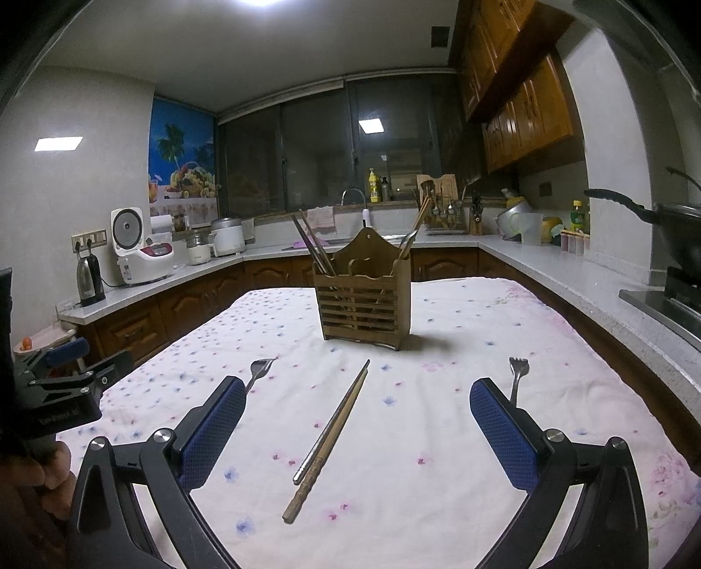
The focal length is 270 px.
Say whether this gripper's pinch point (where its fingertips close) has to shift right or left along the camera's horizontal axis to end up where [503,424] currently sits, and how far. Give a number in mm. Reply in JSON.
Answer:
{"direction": "right", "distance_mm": 50}

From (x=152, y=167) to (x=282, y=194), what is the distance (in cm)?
116.8

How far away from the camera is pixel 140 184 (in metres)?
1.22

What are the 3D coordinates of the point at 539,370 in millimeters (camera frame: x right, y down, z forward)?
(246, 94, 291)

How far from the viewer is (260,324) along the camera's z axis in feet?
1.81

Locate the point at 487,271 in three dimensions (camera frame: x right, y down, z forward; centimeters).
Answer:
(61.5, -13.4, 115.0)

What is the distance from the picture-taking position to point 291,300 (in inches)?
27.70

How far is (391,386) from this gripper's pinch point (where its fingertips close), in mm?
207

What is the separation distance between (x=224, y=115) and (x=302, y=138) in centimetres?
95.4

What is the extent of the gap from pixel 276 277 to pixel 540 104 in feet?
5.56

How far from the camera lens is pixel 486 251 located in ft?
3.81

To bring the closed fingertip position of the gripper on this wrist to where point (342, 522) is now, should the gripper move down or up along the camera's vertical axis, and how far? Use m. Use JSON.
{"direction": "down", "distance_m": 0.127}

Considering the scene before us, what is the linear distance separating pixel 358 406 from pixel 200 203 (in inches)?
94.18

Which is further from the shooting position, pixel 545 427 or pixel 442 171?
pixel 442 171

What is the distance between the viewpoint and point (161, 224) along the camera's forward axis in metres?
1.47

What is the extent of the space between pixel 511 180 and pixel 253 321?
6.832 feet

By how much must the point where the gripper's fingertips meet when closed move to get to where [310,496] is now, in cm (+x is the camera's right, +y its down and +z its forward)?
(-3.8, 12.1, 4.4)

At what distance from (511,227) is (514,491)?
1.35 m

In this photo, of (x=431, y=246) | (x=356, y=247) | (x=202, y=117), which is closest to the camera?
(x=356, y=247)

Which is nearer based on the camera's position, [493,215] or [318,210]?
[493,215]

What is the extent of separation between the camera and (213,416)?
74 millimetres

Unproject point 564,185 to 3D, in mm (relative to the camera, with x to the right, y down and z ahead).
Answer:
(1157, -638, 1059)

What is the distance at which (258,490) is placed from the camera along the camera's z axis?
0.576 feet

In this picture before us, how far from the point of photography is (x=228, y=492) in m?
0.17

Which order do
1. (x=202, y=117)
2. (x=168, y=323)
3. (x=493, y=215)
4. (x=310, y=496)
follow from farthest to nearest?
(x=202, y=117), (x=493, y=215), (x=168, y=323), (x=310, y=496)

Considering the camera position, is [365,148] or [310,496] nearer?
[310,496]

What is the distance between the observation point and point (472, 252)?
1.32 metres
